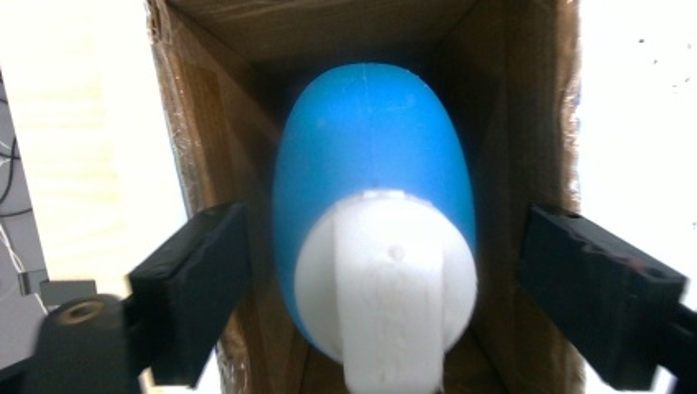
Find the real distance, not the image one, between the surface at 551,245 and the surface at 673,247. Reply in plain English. Around 0.264 m, point to point.
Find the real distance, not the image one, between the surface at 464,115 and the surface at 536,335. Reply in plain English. Around 0.087 m, point to point.
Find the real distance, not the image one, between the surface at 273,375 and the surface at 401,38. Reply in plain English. Around 0.143 m, point to point.
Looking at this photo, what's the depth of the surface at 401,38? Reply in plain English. Roughly 0.150 m.
